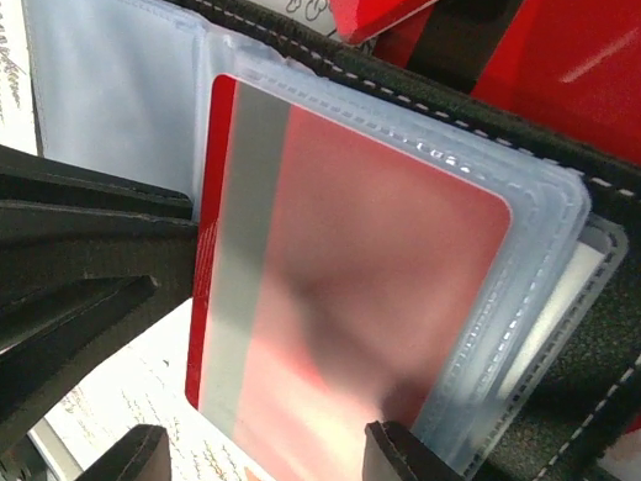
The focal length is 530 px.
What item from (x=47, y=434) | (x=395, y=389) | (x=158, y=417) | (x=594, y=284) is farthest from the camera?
(x=47, y=434)

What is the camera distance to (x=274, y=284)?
0.099 metres

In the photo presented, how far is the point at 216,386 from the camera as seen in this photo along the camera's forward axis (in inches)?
4.85

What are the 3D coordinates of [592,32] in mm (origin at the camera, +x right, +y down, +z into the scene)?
(31, -24, 65)

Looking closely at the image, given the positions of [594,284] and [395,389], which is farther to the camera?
[395,389]

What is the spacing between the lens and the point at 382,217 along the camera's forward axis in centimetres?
8.0

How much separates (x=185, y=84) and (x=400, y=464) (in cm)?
8.1

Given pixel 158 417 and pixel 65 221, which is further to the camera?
pixel 158 417

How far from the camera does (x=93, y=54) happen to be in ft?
0.396

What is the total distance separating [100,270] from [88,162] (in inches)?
2.25

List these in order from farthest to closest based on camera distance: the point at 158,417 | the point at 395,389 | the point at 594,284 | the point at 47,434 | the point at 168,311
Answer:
1. the point at 47,434
2. the point at 158,417
3. the point at 168,311
4. the point at 395,389
5. the point at 594,284

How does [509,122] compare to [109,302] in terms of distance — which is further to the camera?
[109,302]

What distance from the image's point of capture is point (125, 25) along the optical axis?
0.111m

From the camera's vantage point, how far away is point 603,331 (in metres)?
0.069

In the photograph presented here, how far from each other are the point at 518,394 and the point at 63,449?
10.88 inches

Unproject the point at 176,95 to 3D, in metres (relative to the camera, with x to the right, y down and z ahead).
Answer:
(-0.030, -0.030, 0.110)

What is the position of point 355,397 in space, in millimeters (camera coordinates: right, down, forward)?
(6, 29, 96)

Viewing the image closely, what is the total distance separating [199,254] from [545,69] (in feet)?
0.235

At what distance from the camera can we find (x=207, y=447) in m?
0.162

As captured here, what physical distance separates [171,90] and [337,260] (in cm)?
5.3

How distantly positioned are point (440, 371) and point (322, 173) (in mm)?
36

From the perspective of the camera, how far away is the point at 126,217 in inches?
3.87

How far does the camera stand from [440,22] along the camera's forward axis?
7.6 cm
